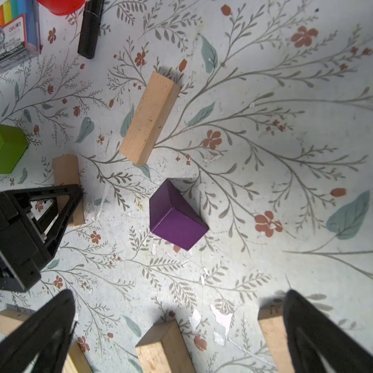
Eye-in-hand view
> Up or down from the gripper's aim in the wrist cam: how far to the green block at (2, 148)? Report lengths in m.
up by 0.004 m
> What is the lateral distance, with direction, from the gripper tips to the green block at (2, 148)?
A: left by 0.220 m
B: right by 0.220 m
A
> tool tip to the purple block at (178, 216), distance please
A: 0.034 m
B: 0.074 m
C: 0.346 m
D: 0.160 m
B
> Along the approach axis, how far is the green block at (2, 148) ahead of the jaws?
A: 0.195 m
B: 0.111 m
A
